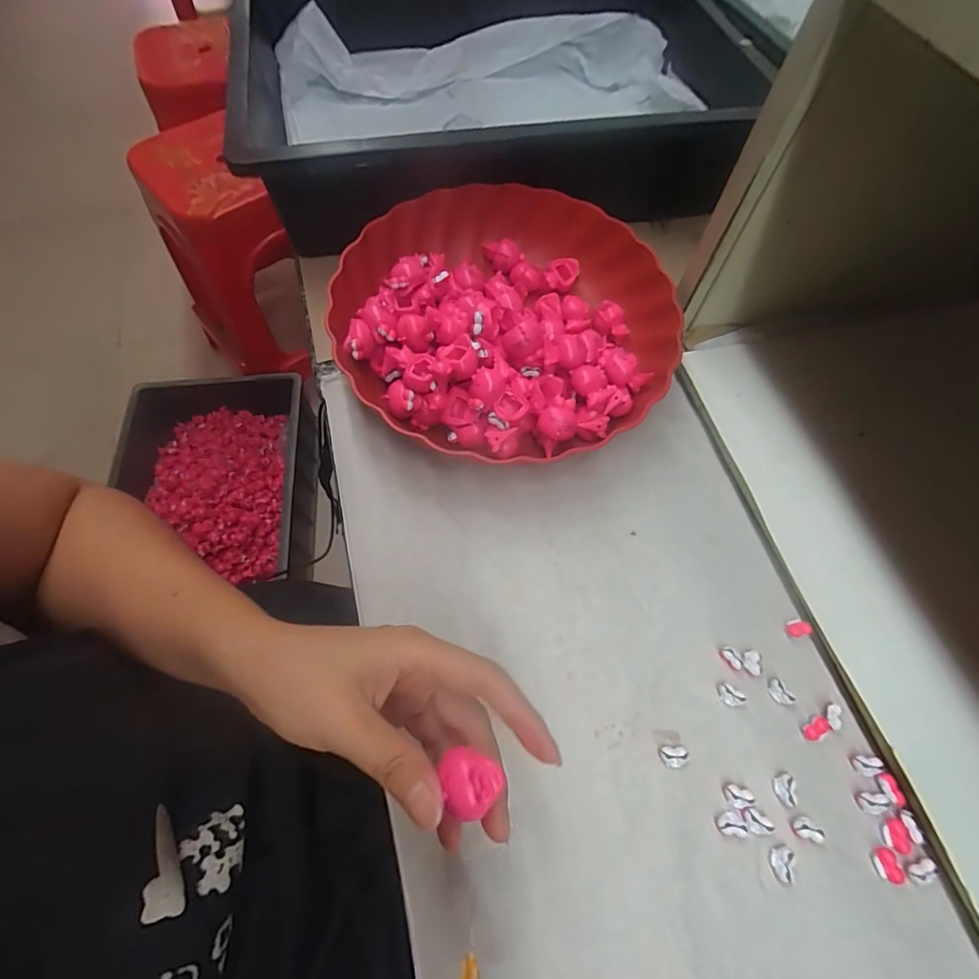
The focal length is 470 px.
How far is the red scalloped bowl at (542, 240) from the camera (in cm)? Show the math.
Edge pixels: (324, 323), (683, 323)
Physical size ≈ 26.6 cm
Apparent size = 683 - 324 = 359 px
Depth = focal length * physical size / apparent size = 470 * 26.6 / 359 = 34.8 cm
